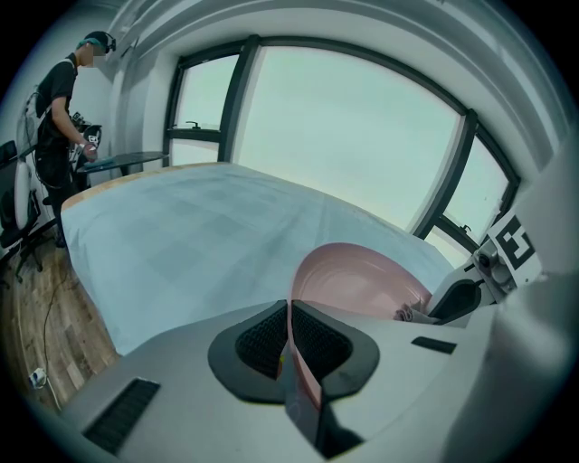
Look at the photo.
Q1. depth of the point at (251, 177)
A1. 525 millimeters

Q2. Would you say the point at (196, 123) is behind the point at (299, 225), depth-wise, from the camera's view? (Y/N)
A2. Y

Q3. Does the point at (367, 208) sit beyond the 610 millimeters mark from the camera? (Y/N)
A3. Y

